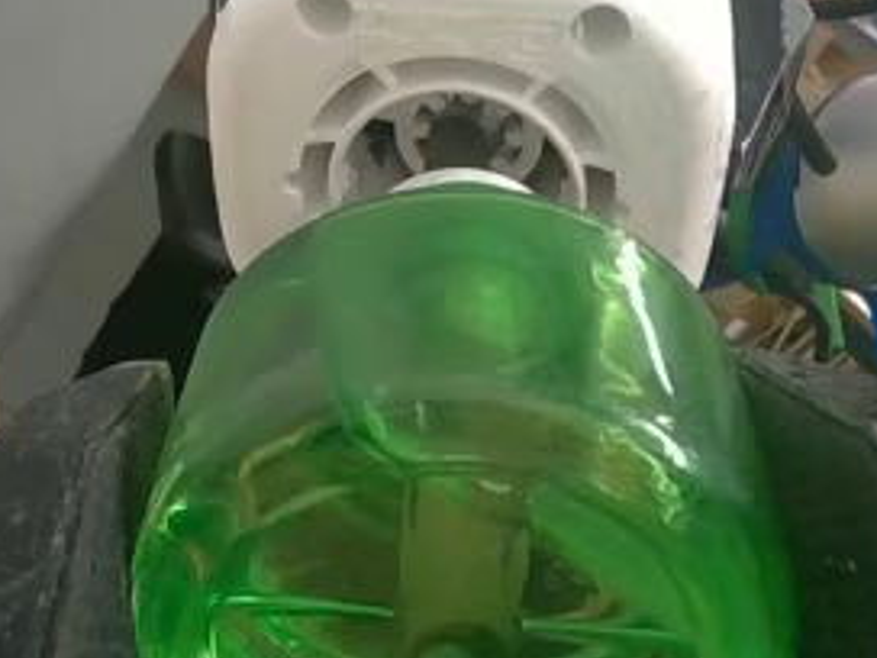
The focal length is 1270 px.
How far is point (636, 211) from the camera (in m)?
0.12
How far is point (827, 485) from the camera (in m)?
0.08
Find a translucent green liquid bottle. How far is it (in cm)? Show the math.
Location: (465, 604)
Opposite edges: (136, 570), (758, 481)
Span in pixels = √((758 - 136)² + (570 - 481)²) = 628 px
True span ≈ 4.0 cm
Depth = focal length × true span / span in pixels = 1270 × 4.0 / 628 = 8.1 cm
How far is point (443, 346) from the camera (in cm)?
8.0
